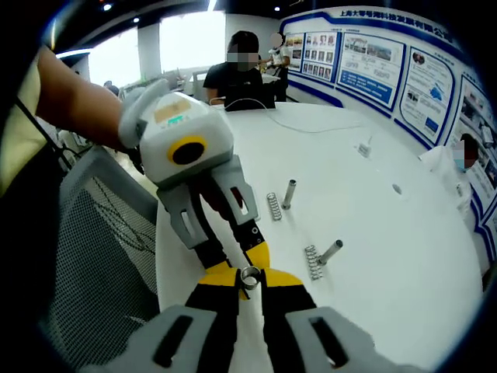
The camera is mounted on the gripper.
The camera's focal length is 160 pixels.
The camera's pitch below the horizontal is 44°.
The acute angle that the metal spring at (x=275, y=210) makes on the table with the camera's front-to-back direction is 12°.
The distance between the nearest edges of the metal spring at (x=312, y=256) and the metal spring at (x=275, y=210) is 6.5 cm.
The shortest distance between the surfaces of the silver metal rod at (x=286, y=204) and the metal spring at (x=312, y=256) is 7.8 cm.
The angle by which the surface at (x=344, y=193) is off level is 0°.
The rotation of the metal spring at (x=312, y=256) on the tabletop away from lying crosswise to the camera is 85°.
